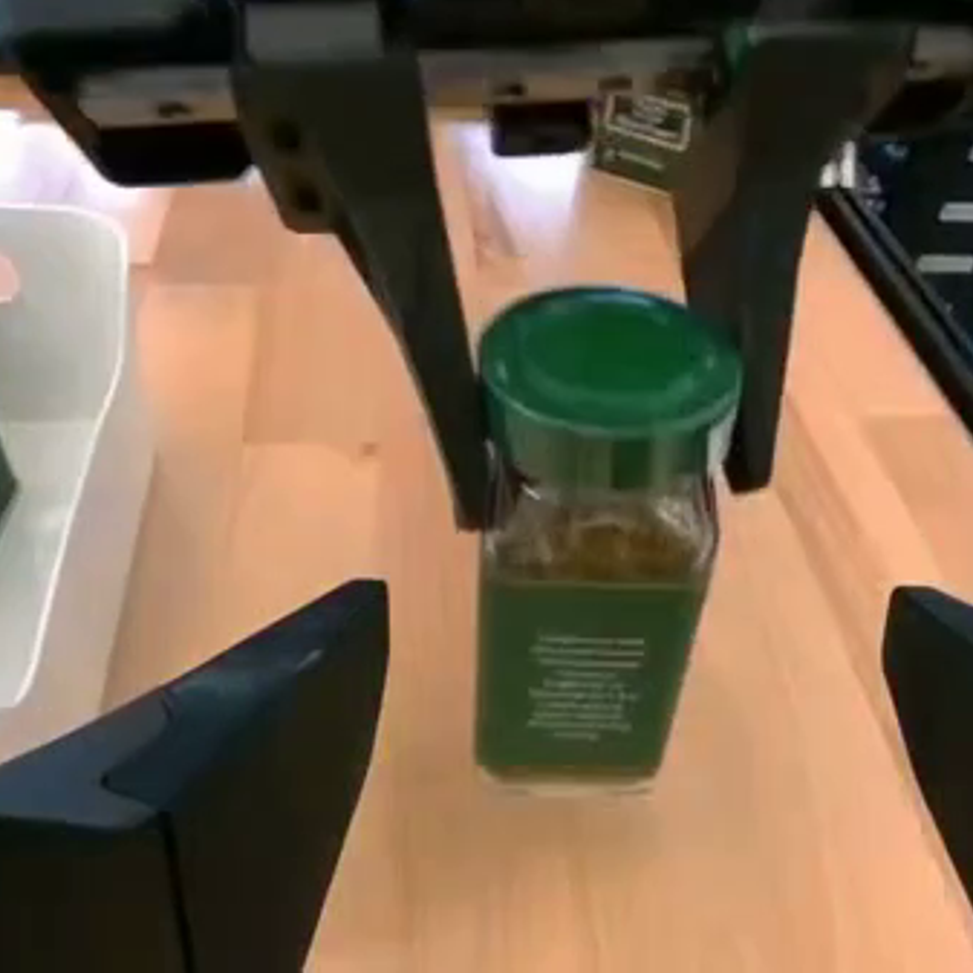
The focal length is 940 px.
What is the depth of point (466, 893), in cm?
22.5
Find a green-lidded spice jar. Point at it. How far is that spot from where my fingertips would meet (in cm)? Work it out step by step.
Where the fingertips would meet: at (623, 627), depth ≈ 11.0 cm
Green-lidded spice jar: at (607, 368), depth ≈ 15.4 cm
Forward = object depth − fingertip depth = 15.4 − 11.0 = 4.4 cm
Right of the fingertips ≈ 0.2 cm
Down from the fingertips ≈ -3.5 cm
Total distance = √(forward² + right² + down²) = √(4.4² + 0.2² + (-3.5)²) = 5.6 cm
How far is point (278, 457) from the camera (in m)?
0.32
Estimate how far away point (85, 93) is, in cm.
14.5
